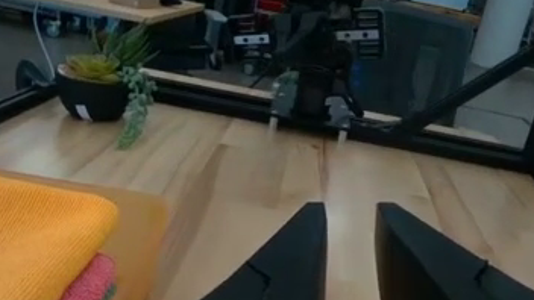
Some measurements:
Input: How much farther forward along the gripper's pointing direction is the cloth at (87, 291) than the fingertips (cm)?
Output: 12.3 cm.
Input: In this picture, the cloth at (87, 291) is left of the gripper or right?
Output: Left.
Input: How far is the cloth at (87, 291) from the tool's pointing line, up or down, in the wrist camera image (cm)?
Output: Down: 10.8 cm.
